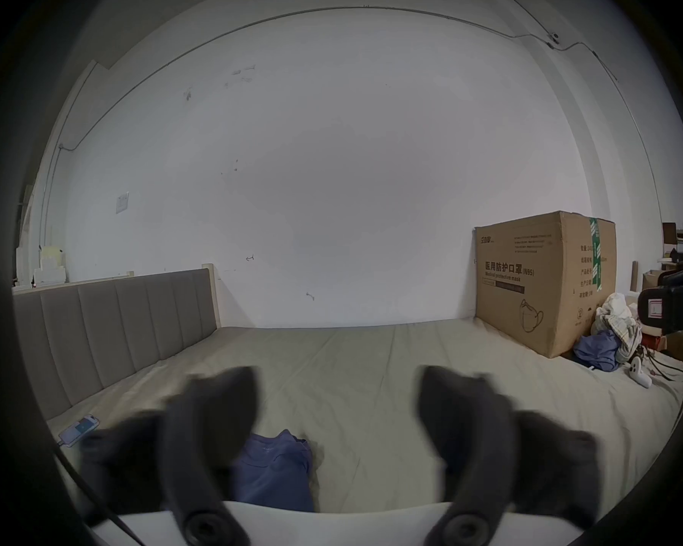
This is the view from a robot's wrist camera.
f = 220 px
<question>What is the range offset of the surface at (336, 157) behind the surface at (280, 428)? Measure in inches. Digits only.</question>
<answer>26.6</answer>
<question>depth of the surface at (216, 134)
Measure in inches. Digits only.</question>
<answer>42.6</answer>
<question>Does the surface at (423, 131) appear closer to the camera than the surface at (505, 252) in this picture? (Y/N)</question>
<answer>N</answer>
